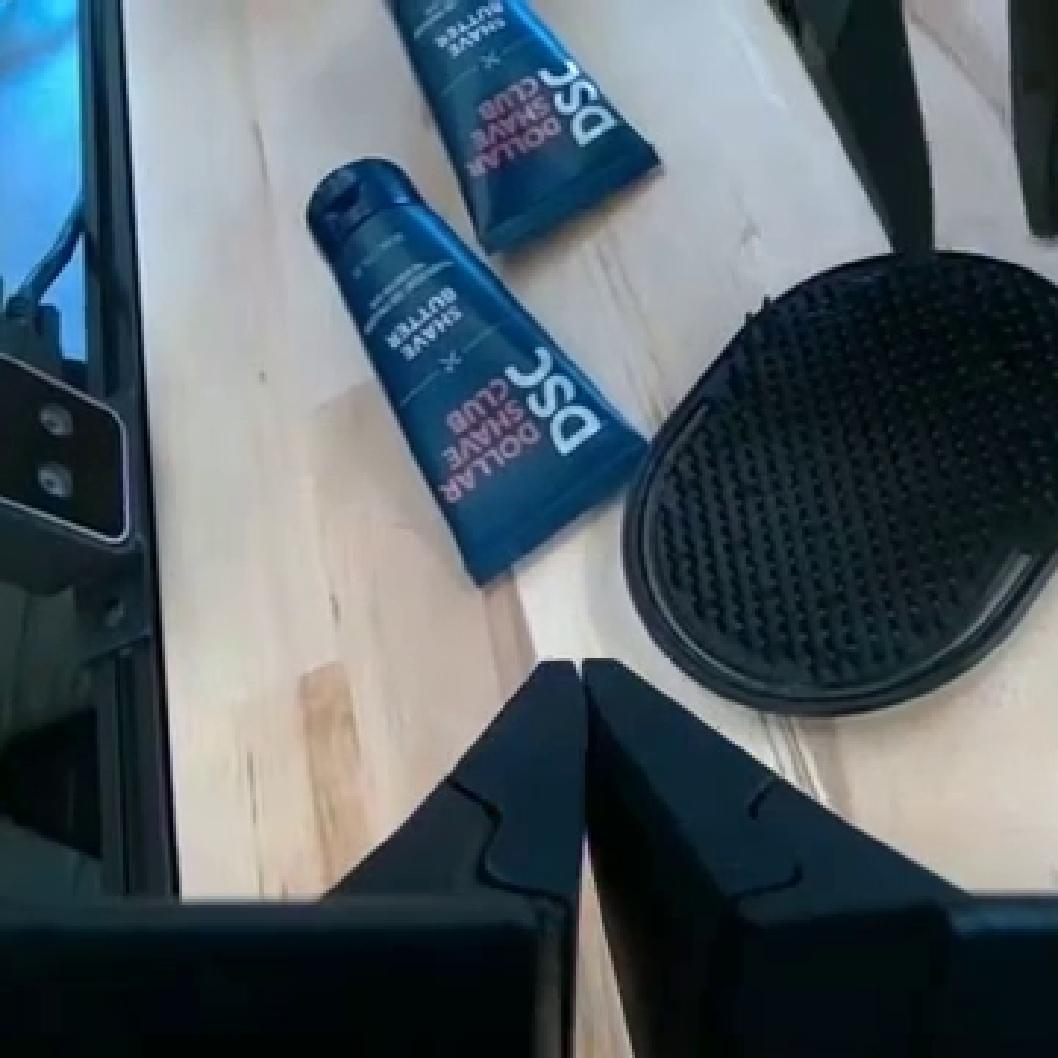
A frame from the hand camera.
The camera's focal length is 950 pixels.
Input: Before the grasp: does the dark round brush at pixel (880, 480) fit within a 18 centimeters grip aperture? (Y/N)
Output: Y.
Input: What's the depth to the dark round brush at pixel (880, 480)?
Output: 173 millimeters.
